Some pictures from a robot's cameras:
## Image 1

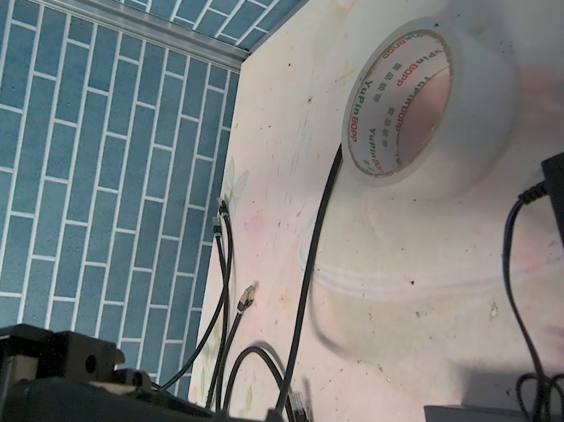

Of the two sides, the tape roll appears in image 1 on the right.
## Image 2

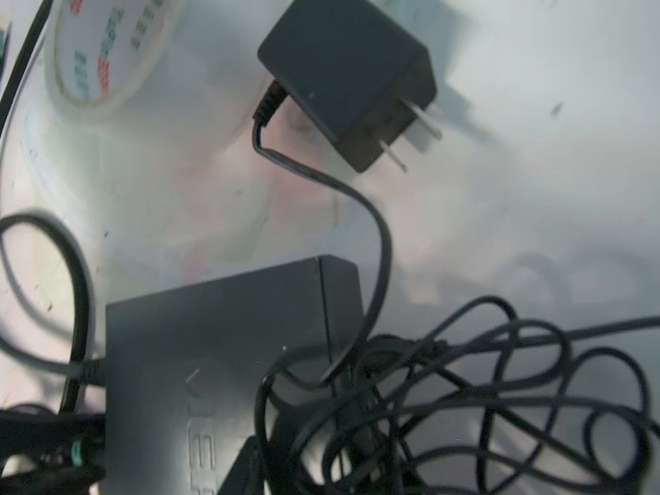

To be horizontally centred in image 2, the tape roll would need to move right.
